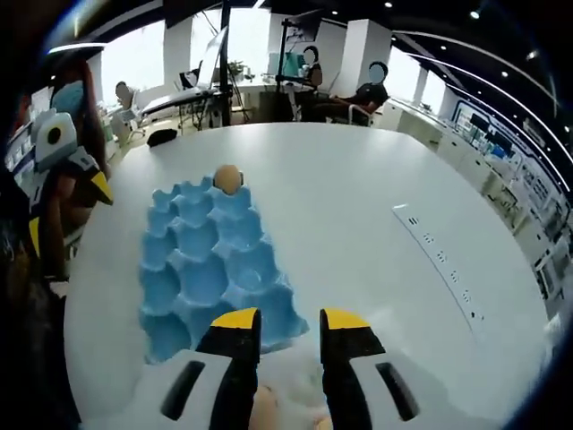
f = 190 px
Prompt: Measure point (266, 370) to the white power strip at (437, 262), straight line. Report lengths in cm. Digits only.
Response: 28.6

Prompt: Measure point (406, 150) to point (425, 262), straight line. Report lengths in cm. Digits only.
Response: 50.6

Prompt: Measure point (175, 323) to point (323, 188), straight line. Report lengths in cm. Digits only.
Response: 29.3

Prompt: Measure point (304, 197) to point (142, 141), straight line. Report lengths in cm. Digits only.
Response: 337.0

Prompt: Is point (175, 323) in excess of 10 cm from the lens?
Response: yes

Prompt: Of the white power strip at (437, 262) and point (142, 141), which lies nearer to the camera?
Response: white power strip at (437, 262)

